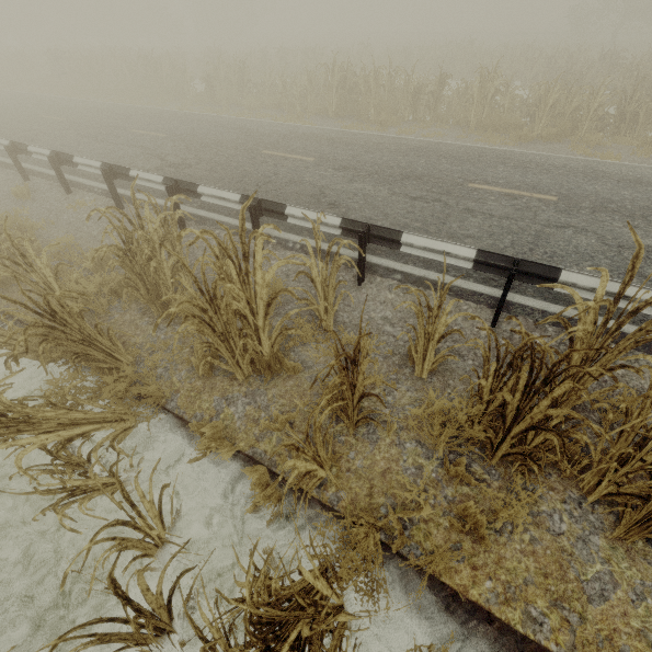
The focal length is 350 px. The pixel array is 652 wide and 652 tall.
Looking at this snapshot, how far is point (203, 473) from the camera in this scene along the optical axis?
3863 millimetres

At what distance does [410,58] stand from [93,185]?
78.7 feet

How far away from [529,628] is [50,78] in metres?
31.7

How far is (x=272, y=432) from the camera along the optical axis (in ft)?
12.3

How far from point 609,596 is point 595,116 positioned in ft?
44.5

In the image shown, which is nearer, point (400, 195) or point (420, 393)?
point (420, 393)

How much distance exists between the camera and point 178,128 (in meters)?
12.4

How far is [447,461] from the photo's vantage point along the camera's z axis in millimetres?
3193

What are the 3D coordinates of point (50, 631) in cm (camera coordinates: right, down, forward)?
(-244, 271, 320)

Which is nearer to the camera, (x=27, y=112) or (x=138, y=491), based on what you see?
(x=138, y=491)

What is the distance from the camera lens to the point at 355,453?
350cm

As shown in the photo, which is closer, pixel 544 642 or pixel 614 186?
pixel 544 642

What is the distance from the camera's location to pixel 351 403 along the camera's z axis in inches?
126

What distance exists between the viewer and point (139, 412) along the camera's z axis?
153 inches

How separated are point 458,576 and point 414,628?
0.55 meters

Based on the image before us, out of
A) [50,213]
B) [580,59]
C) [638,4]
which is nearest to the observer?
[50,213]

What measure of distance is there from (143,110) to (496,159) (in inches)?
588

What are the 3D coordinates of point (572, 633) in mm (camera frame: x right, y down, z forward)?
(1776, 2215, 2519)

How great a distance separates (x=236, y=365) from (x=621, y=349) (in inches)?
143

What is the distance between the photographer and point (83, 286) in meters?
5.02

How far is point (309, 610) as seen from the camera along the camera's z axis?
240 centimetres

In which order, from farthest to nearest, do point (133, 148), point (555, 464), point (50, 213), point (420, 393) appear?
point (133, 148)
point (50, 213)
point (420, 393)
point (555, 464)
